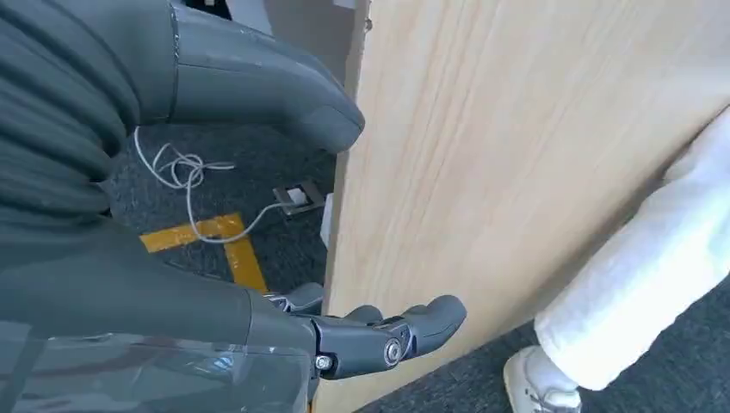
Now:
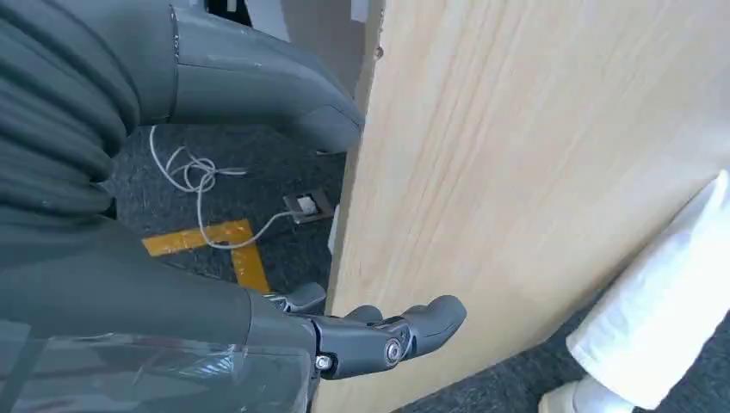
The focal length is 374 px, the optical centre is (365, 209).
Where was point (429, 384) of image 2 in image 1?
[427, 362]
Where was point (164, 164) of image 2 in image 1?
[151, 162]
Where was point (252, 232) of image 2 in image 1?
[244, 225]
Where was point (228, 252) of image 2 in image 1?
[221, 246]
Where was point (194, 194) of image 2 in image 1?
[183, 190]
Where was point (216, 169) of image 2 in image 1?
[203, 164]
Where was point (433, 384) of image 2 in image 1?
[430, 362]
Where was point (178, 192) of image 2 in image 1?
[167, 189]
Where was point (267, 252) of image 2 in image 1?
[260, 244]
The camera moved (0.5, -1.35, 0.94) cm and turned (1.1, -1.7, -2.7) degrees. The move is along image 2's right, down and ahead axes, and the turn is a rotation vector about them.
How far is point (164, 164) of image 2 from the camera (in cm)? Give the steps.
In image 1: (151, 162)
Lens distortion: small
Corrected for the turn = (151, 162) rotated by (-1.1, 1.7, 2.7) degrees = (168, 160)
Shift in x = 168 - 164 = 4 px, too small to triangulate
Depth by eye ~ 103.5 cm
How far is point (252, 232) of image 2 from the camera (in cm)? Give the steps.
In image 1: (244, 225)
Lens distortion: small
Corrected for the turn = (244, 225) rotated by (-1.1, 1.7, 2.7) degrees = (255, 227)
Shift in y = 227 - 232 = -5 px, too small to triangulate
Depth by eye ~ 94.3 cm
